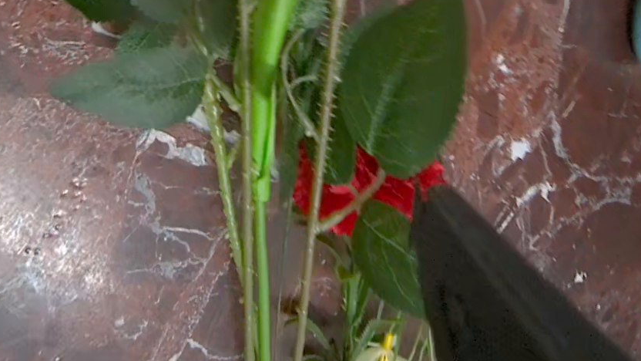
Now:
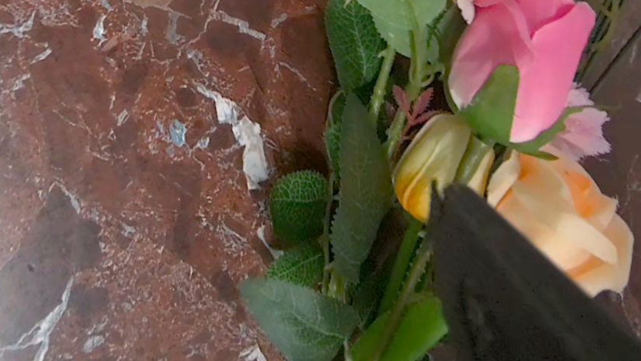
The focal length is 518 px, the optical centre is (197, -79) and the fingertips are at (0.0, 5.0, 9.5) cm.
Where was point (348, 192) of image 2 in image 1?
out of view
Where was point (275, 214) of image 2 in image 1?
[87, 0]
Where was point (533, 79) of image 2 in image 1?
out of view
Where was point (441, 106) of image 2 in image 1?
out of view
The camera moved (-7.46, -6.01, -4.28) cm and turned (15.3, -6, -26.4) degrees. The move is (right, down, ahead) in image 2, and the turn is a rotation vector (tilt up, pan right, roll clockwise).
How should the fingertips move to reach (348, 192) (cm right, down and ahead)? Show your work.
Same point in image 1: out of view, so can't triangulate
Depth ≈ 19.7 cm
Right of the camera ≈ 5.7 cm
Down from the camera ≈ 9.7 cm
Offset = (right, down, depth) − fingertips = (5.7, 9.7, 19.7) − (0.0, 5.0, 9.5) = (5.7, 4.7, 10.2) cm
Between the fingers? no
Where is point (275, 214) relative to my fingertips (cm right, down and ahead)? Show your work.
Same point in image 1: (87, 0)
Lens distortion: small
With the camera's turn undone = (87, 0) rotated by (-15.3, 6, 26.4) degrees = (79, 93)
Shift in x = 79 − 275 = -196 px
Pixels from centre = 79 − 197 = -118 px
Depth = (focal length × move right − pixels from centre × move ahead) / shift = (518 × (-7.46) − (-118) × (-4.28)) / (-196) = (-3864.28 − 505.04) / (-196) = -4369.32 / (-196) = 22.3 cm
Right of the camera ≈ 3.4 cm
Down from the camera ≈ 11.8 cm
Offset = (right, down, depth) − fingertips = (3.4, 11.8, 22.3) − (0.0, 5.0, 9.5) = (3.4, 6.8, 12.8) cm
Between the fingers? no
